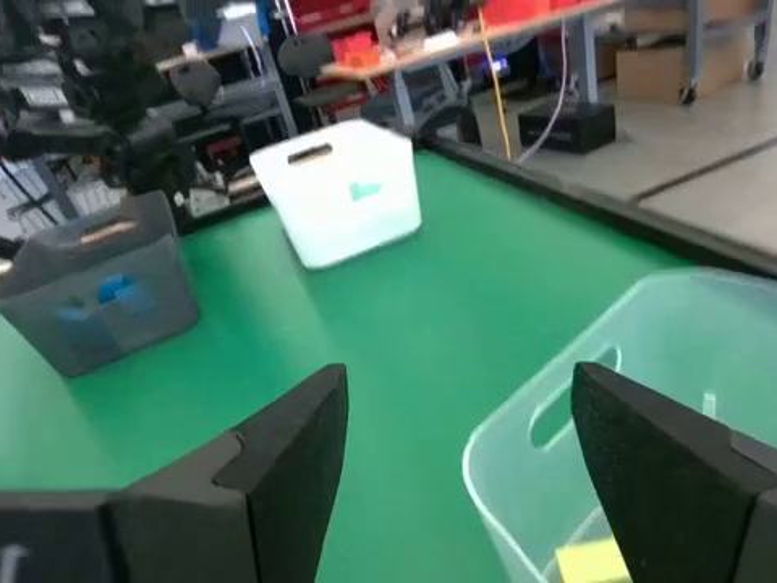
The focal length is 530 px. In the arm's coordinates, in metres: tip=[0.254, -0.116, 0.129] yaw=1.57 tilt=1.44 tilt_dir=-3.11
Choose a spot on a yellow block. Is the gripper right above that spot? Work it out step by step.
Yellow block: at (586, 559)
Spot straight below the gripper: below the picture
Gap right in the picture ≈ 0.028 m
Gap up in the picture ≈ 0.032 m
Picture right, in the arm's axes = (cos(yaw), sin(yaw)) = (cos(1.57), sin(1.57)) = (0.001, 1.000)
Picture up, in the arm's axes = (-sin(yaw), cos(yaw)) = (-1.000, 0.001)
Move = gap right × picture right + gap up × picture up = 0.028 × (0.001, 1.000) + 0.032 × (-1.000, 0.001) = (-0.032, 0.028) m
Goal = tip + move = (0.254, -0.116) + (-0.032, 0.028) = (0.222, -0.088) m
Length of the move = √((-0.032)² + 0.028²) = 0.043 m
Lined up (within 0.02 m)? 0.043 ≥ 0.02, so no
